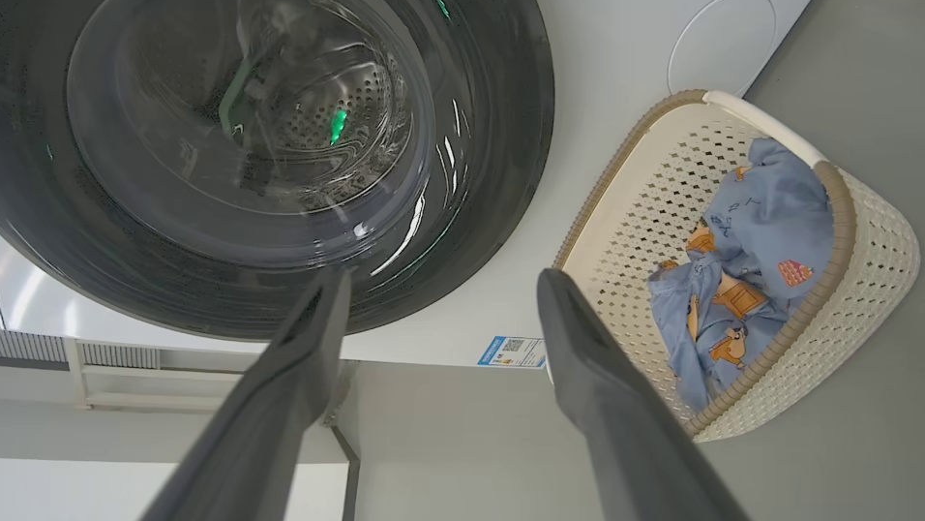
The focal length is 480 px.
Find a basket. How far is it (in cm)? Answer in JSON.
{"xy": [685, 144], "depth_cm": 43.5}
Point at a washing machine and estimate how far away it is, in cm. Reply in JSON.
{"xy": [203, 75], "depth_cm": 40.7}
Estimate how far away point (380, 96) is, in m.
0.439
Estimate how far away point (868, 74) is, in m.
0.376
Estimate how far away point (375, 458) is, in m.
1.368
